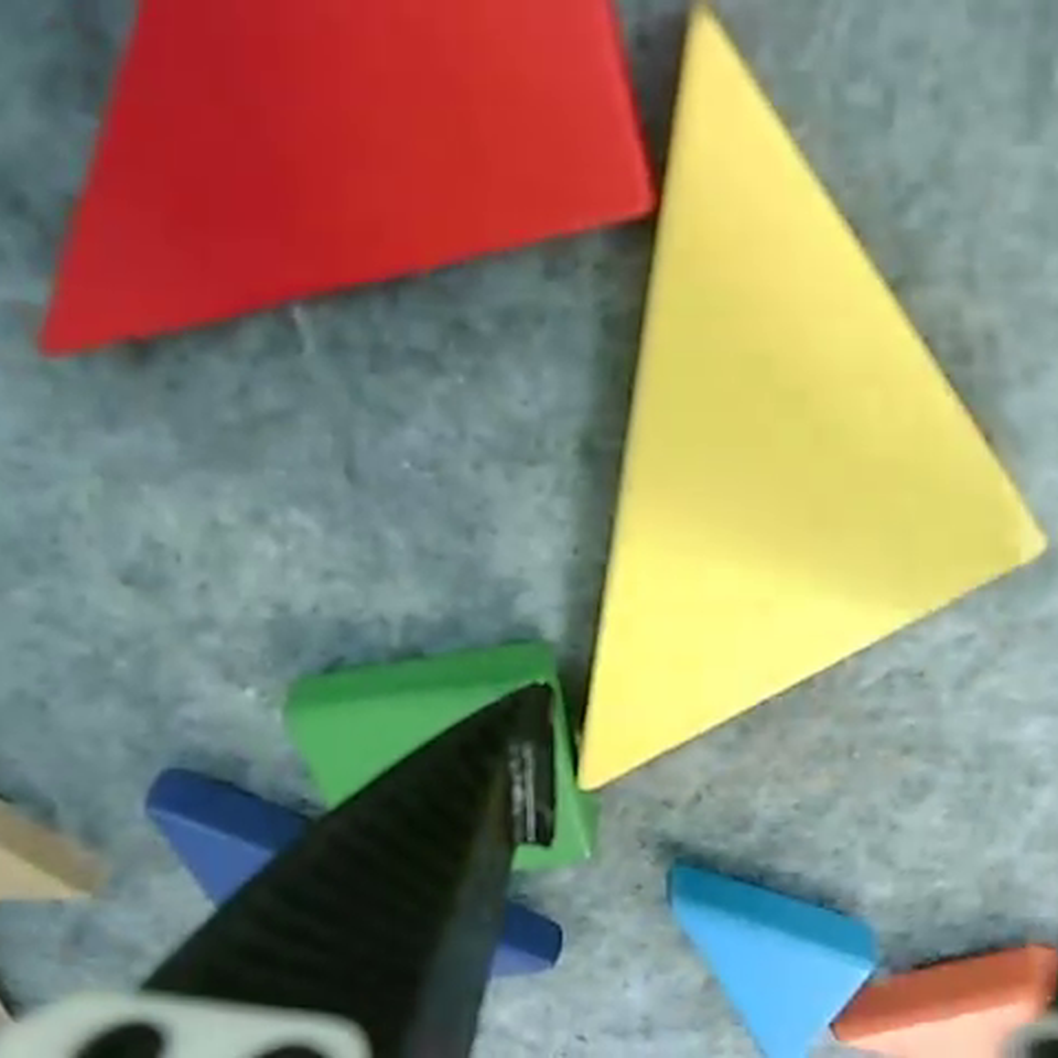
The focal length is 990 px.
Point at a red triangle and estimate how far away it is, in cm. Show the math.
Position in the image: (355, 155)
Endpoints: (87, 180), (626, 72)
Size in the image = √((626 - 87)² + (180 - 72)²) = 550 px
True size ≈ 5.4 cm
Depth = focal length × true size / size in the image = 990 × 5.4 / 550 = 9.7 cm
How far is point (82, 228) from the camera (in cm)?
10.1
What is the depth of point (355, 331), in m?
0.12
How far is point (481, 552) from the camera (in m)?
0.13
